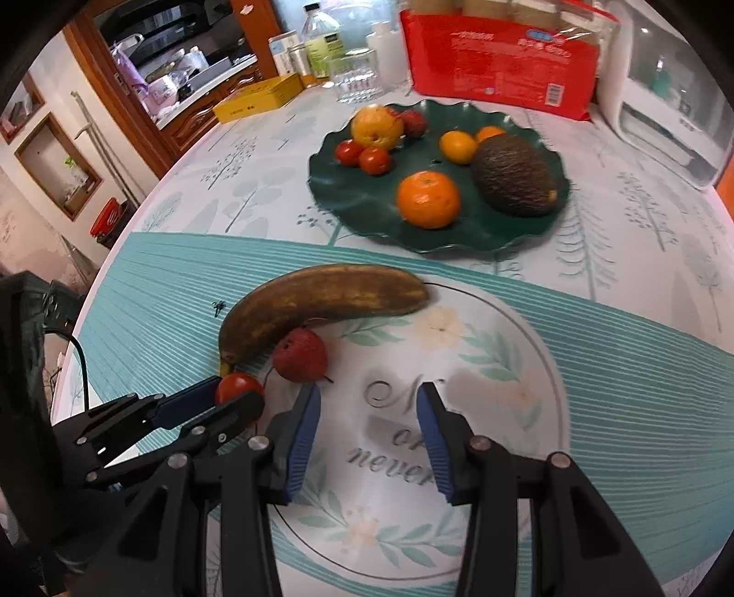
Query: Is the spot at (271, 455) further away from the camera than the spot at (566, 381)?
a: No b: Yes
Result: a
Query: Along the viewing direction, how far away is the apple @ (301, 355)?
a: 15.2 centimetres b: 47.0 centimetres c: 26.8 centimetres
Result: a
Query: If you measured straight from the apple @ (301, 355) to the spot at (566, 381) with a ruler, what would you get?
a: 16.3 centimetres b: 22.9 centimetres
Result: a
Query: At what distance from the camera does the spot at (242, 250) appear?
a: 64.1 centimetres b: 23.7 centimetres c: 39.0 centimetres
Result: b
Query: I'd like the distance from the camera to the spot at (313, 398).
a: 10.8 centimetres b: 20.0 centimetres
Result: a
Query: Give me the depth of the spot at (592, 405).
a: 12.9 centimetres b: 26.8 centimetres c: 6.2 centimetres d: 55.8 centimetres
Result: a
